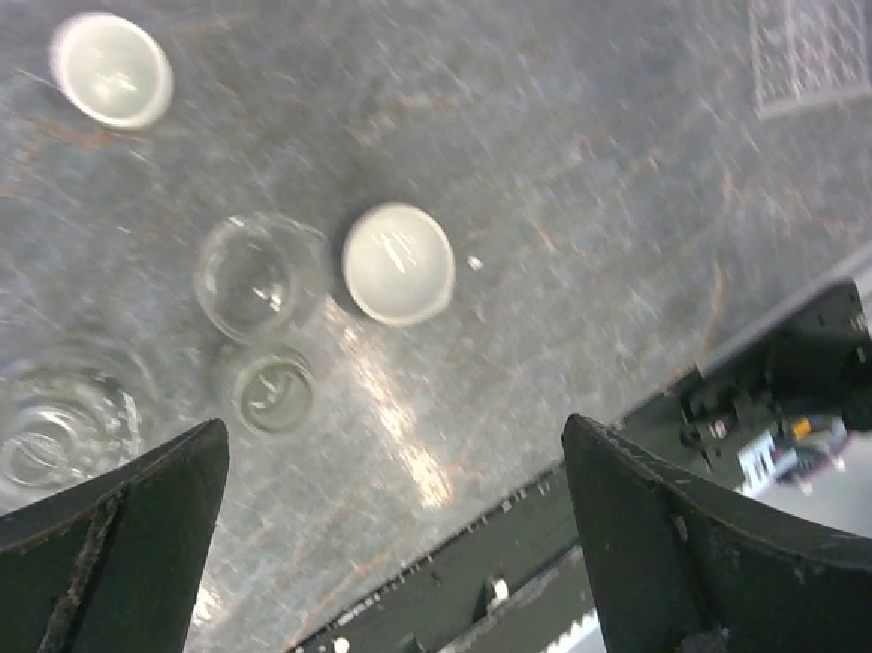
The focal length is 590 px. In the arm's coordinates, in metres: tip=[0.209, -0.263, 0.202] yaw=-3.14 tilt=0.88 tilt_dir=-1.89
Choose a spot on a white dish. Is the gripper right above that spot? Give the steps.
White dish: at (109, 66)
Spot straight below the gripper: (277, 376)
Offset right in the picture ≈ -0.079 m
Offset up in the picture ≈ 0.146 m
Picture right, in the arm's axes = (cos(yaw), sin(yaw)) = (cos(-3.14), sin(-3.14)) = (-1.000, -0.002)
Picture up, in the arm's axes = (-sin(yaw), cos(yaw)) = (0.002, -1.000)
Move = offset right * picture right + offset up * picture up = -0.079 * (-1.000, -0.002) + 0.146 * (0.002, -1.000) = (0.079, -0.146) m
New position = tip + move = (0.209, -0.263) + (0.079, -0.146) = (0.288, -0.409) m
Length of the move = sqrt(0.079^2 + (-0.146)^2) = 0.166 m
Lined up (within 0.02 m)? 0.166 >= 0.02, so no
